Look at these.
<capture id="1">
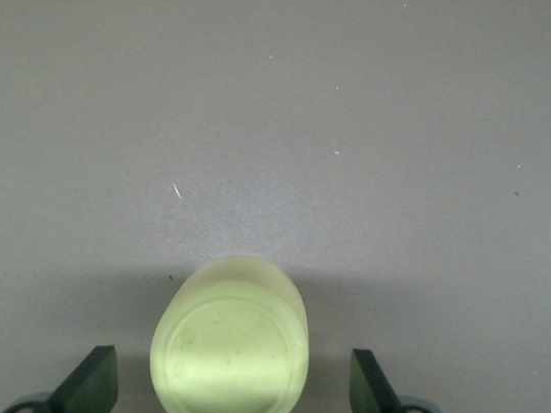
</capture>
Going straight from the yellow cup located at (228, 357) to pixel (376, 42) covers 20 cm.
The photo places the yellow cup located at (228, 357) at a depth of 13 cm.
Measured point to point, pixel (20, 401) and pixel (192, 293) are 13 cm apart.
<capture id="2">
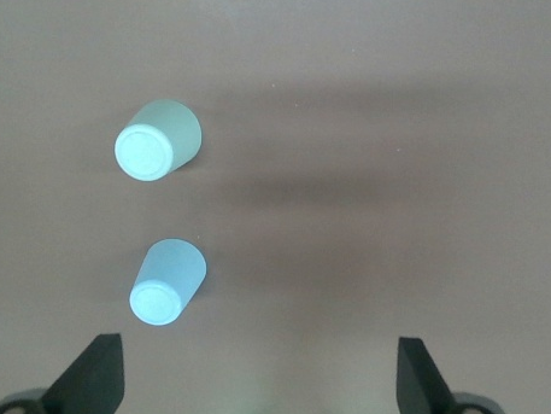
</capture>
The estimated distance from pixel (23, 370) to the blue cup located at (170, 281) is 32 cm.
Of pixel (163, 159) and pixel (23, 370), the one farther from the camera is pixel (23, 370).
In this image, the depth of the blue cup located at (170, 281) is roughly 51 cm.
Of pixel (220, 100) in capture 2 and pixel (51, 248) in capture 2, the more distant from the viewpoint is pixel (51, 248) in capture 2.
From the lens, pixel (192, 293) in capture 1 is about 14 cm away.
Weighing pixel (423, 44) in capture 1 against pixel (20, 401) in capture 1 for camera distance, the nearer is pixel (20, 401) in capture 1.
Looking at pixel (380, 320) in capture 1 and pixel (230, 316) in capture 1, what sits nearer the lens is pixel (230, 316) in capture 1.
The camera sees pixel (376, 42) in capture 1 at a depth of 25 cm.
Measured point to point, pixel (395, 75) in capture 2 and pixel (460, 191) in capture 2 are 15 cm apart.
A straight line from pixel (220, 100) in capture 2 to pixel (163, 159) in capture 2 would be 10 cm long.
